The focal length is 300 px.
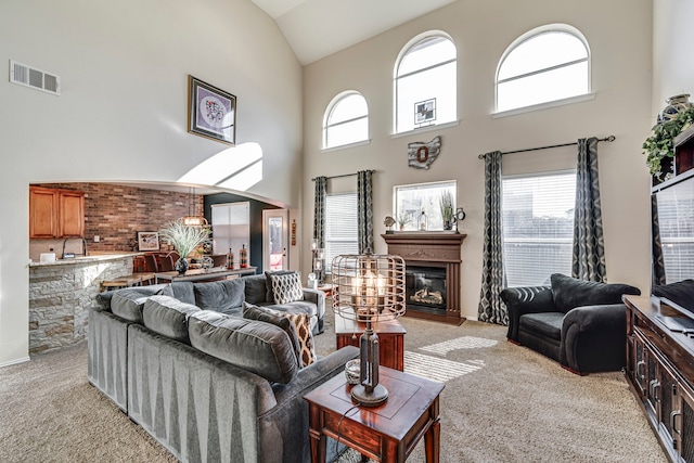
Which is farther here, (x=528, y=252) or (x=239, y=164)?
(x=239, y=164)

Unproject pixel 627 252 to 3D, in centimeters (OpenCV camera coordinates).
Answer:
(349, 26, 379)

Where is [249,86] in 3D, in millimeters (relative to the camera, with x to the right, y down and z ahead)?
(-1824, -2731, 5711)

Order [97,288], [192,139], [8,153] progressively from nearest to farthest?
[8,153] → [97,288] → [192,139]

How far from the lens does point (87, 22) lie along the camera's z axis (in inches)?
147

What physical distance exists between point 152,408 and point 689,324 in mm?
3456

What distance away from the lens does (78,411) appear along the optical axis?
230 centimetres

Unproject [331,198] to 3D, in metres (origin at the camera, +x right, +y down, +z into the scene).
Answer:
(-0.33, -0.69, 6.45)

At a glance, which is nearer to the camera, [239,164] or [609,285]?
[609,285]

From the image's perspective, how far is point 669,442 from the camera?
175cm

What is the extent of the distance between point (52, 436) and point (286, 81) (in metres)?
6.45

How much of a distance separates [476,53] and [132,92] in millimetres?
5069

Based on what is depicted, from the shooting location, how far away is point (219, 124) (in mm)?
5176

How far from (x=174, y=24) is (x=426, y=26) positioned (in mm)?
4054

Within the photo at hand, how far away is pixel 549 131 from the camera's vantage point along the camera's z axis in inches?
166

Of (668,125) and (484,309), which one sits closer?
(668,125)

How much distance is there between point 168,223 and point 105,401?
7137mm

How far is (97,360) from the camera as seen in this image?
8.34ft

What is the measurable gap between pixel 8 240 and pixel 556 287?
6145 millimetres

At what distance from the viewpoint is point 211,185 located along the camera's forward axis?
5.17 m

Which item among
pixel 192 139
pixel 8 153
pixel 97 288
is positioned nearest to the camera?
pixel 8 153

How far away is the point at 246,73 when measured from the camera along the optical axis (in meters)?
5.67

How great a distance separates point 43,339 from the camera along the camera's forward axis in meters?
3.50
